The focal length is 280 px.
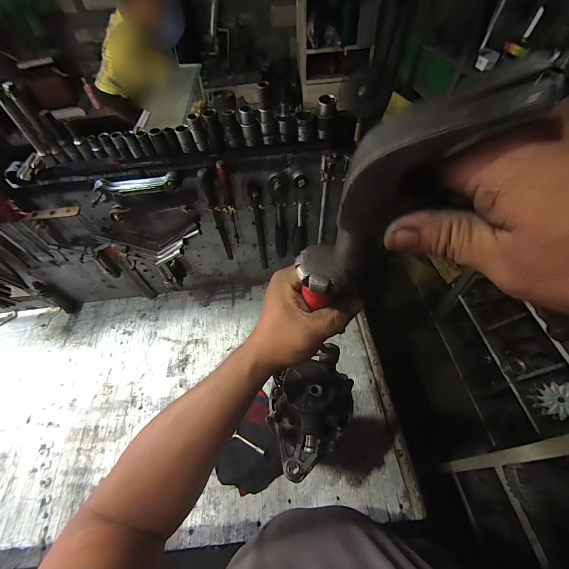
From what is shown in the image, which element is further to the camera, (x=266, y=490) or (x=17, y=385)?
(x=17, y=385)

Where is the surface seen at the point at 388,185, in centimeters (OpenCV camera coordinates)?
(5.1, -4.8, 13.7)

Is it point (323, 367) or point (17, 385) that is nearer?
point (323, 367)

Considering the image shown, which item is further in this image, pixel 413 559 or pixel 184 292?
pixel 184 292

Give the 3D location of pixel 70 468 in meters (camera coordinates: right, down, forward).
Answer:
(-0.455, 0.390, 0.596)

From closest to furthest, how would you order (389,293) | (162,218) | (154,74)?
(162,218) < (154,74) < (389,293)

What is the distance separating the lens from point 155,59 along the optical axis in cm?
133.3

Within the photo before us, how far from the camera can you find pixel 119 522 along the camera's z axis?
0.261m

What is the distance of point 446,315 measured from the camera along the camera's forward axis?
150.2 centimetres

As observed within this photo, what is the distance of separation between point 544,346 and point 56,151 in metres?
1.632

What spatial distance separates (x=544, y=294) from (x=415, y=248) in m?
0.056

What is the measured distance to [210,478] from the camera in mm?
568

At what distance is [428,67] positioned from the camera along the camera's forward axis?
130.5 cm

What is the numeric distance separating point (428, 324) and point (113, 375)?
151.5 centimetres

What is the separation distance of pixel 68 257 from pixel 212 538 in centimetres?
68.6

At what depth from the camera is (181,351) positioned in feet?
2.429

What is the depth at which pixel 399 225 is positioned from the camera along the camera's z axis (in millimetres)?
149

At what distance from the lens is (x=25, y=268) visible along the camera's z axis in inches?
28.21

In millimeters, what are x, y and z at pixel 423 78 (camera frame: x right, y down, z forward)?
(677, -1006, 1368)

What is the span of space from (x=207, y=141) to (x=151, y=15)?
51.66 inches

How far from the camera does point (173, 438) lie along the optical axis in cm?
28.8

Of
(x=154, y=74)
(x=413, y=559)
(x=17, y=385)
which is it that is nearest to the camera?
(x=413, y=559)

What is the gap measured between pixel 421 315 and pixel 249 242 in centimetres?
127.4
